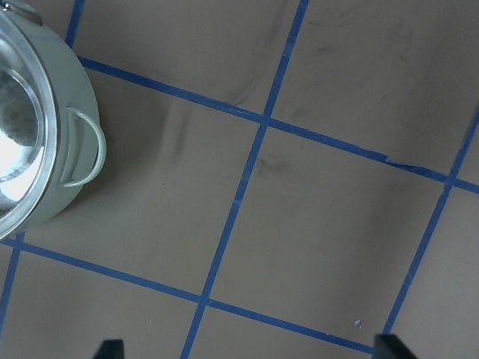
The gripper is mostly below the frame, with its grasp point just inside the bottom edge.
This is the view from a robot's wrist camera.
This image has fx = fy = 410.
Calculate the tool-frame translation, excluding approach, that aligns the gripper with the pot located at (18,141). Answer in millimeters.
223 millimeters left; 88 millimeters up
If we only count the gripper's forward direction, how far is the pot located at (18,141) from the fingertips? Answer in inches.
11.1 inches
